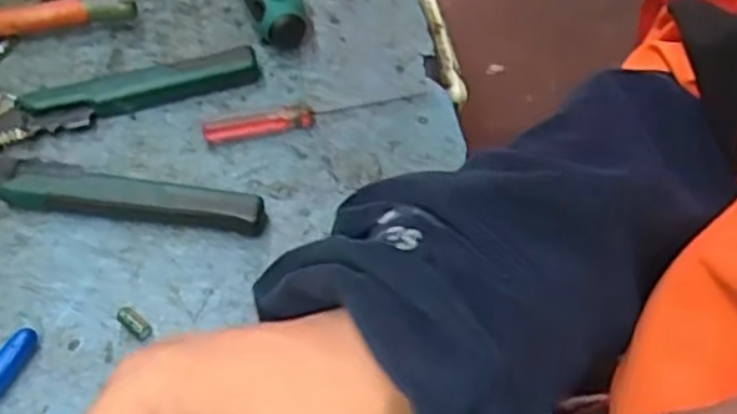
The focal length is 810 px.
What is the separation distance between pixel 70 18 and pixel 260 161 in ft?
0.464

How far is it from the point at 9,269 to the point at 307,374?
0.201 metres

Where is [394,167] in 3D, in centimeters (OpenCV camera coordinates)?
(1.3, -2.0, 41.1)

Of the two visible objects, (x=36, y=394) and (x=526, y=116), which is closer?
(x=36, y=394)

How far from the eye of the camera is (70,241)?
38.5cm

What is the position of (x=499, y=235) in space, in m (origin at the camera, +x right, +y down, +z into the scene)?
(0.045, 0.010, 0.279)

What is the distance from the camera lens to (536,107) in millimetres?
1596

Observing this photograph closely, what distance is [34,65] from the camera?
0.449m

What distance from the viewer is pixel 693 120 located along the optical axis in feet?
1.100

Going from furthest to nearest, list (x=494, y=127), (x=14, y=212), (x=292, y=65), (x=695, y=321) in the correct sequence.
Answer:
(x=494, y=127) → (x=292, y=65) → (x=14, y=212) → (x=695, y=321)

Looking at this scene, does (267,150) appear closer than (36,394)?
No

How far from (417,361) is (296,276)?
5.7 centimetres

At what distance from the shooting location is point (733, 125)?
1.076ft

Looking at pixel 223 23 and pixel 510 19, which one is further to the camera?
pixel 510 19

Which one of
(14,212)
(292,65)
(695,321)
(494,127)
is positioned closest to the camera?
(695,321)

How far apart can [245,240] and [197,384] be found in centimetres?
15.6

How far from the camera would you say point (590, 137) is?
32.0 cm

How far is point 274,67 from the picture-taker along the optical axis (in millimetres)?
448

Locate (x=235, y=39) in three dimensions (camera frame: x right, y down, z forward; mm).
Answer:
(-77, -97, 464)

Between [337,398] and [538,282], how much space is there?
7.7 centimetres

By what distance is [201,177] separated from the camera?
1.334ft

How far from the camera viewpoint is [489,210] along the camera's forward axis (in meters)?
0.287

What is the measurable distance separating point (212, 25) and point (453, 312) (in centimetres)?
28.6
